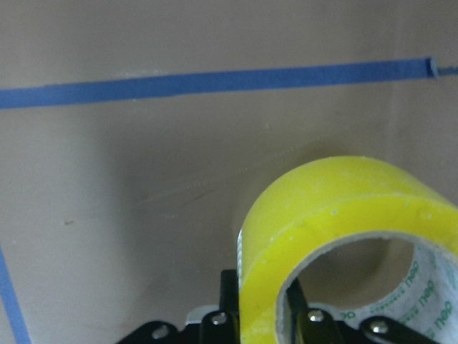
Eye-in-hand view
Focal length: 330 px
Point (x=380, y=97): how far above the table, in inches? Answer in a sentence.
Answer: It's 0.0 inches up.
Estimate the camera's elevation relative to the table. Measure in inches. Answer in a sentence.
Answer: The camera is at 7.0 inches.
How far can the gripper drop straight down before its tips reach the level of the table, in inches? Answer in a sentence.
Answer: The drop is 1.6 inches.
